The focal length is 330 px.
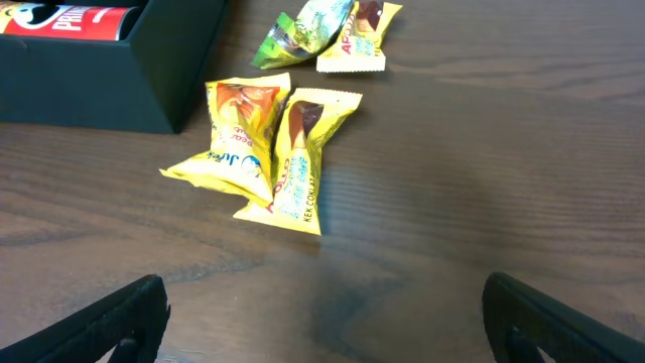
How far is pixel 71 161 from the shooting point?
22.5cm

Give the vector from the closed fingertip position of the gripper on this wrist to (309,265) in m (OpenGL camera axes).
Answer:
(-0.006, -0.016, -0.098)

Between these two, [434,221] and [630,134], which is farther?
[630,134]

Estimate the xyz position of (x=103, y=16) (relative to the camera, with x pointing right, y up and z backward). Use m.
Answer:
(-0.129, 0.098, -0.194)

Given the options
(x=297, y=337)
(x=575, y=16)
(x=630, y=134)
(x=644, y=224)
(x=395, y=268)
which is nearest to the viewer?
(x=297, y=337)

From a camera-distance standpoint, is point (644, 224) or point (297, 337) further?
point (644, 224)

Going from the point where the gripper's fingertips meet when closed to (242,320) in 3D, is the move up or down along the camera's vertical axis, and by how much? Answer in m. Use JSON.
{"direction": "down", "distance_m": 0.041}

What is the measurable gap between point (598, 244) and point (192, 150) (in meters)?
0.277

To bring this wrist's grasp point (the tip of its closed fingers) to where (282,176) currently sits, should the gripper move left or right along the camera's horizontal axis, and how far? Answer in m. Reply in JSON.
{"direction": "left", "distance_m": 0.022}

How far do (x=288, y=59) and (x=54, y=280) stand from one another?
21.7 centimetres

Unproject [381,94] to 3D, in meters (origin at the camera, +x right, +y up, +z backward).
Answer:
(0.051, 0.071, -0.270)

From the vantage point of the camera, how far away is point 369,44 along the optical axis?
26.2 cm

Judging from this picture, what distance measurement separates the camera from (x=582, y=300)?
0.616 feet

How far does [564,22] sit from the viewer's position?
0.333 m

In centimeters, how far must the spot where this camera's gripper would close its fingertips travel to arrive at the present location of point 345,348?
9.4

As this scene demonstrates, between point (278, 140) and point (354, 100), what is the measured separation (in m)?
0.059

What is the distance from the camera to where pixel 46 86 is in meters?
0.213

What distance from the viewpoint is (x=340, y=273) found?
191mm

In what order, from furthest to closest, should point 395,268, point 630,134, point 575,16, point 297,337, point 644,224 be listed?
point 575,16, point 630,134, point 644,224, point 395,268, point 297,337

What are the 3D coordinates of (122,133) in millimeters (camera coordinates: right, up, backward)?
(-146, 34, -240)

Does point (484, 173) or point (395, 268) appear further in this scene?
point (484, 173)

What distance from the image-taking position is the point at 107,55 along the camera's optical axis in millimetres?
189

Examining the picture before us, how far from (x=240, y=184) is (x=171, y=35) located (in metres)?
0.127

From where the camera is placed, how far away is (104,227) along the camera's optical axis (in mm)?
201

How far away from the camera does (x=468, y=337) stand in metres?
0.175

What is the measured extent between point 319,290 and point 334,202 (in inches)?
2.27

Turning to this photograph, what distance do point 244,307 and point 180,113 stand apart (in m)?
0.153
